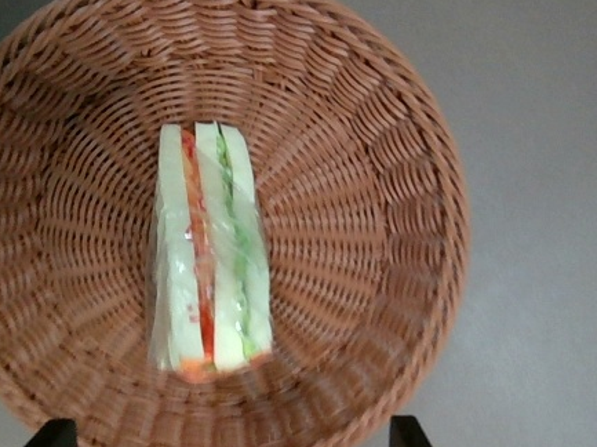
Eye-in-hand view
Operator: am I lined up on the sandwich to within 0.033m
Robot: no
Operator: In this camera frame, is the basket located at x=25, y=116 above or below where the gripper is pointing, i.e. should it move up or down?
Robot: In the wrist camera frame, the gripper points at the basket by going up.
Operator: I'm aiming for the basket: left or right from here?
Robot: With the gripper as reference, the basket sits to the left.
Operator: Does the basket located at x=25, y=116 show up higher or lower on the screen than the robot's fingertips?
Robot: In the camera image, the basket located at x=25, y=116 appears higher than the robot's fingertips.
